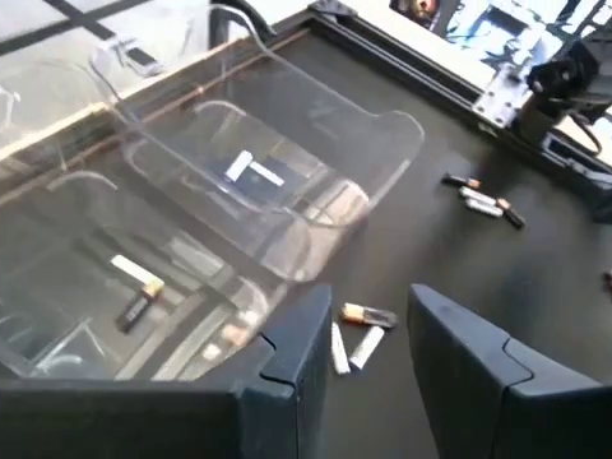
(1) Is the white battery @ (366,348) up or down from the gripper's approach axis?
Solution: Down
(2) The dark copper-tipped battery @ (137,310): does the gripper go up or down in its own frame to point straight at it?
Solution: Down
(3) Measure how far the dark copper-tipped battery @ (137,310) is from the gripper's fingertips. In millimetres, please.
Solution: About 275mm
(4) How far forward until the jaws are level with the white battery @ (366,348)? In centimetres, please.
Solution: About 20.1cm
